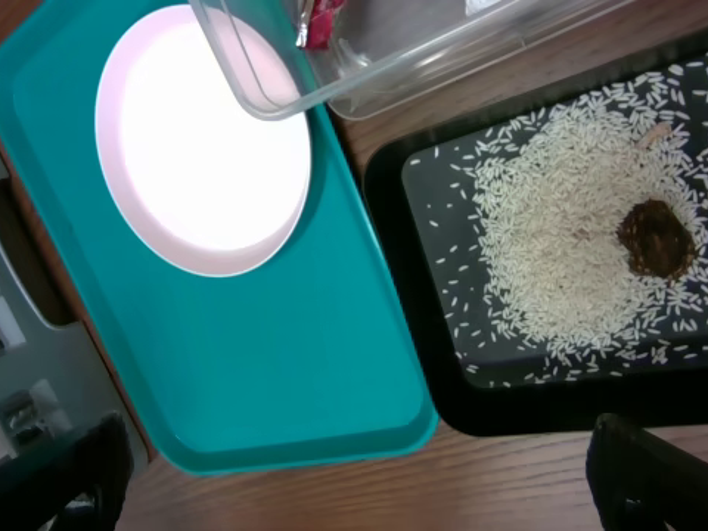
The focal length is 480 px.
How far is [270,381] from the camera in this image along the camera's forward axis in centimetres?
40.0

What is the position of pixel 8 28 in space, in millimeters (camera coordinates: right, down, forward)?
(-294, -202, 405)

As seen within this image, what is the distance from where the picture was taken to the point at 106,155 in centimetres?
37.1

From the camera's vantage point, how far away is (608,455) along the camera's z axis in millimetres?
88

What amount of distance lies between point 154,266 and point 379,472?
0.257m

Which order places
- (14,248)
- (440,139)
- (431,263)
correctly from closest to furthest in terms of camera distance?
(440,139) < (431,263) < (14,248)

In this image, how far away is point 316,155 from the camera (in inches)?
12.67

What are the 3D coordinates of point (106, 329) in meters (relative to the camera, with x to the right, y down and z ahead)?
(-0.233, 0.061, 0.451)

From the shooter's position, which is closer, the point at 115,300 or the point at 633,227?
the point at 633,227

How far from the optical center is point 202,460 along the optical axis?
1.503 ft

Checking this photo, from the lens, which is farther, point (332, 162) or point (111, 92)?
point (111, 92)

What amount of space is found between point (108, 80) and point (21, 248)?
21.2 cm

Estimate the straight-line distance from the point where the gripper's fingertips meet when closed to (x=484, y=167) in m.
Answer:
0.222

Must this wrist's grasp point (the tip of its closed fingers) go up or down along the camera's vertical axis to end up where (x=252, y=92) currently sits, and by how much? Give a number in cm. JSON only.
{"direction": "up", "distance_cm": 11.4}

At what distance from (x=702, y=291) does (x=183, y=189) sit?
1.142 ft

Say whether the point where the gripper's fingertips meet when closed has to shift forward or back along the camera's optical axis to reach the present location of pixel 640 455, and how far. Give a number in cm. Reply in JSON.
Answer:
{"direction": "back", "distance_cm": 1.8}

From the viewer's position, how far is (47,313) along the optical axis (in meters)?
0.459

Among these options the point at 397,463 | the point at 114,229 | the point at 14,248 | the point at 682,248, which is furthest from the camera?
the point at 14,248

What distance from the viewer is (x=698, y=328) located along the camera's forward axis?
0.262m

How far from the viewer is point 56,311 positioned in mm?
469

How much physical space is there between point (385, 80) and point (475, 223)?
0.330 feet

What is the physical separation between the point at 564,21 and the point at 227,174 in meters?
0.235

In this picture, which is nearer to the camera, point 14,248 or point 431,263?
point 431,263

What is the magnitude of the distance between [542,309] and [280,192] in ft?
0.621

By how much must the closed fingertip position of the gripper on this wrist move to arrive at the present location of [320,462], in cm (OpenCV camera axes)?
(-2.7, 12.6, 29.4)

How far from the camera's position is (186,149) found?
0.359 metres

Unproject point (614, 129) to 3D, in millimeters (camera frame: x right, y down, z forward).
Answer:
(137, -72, 249)
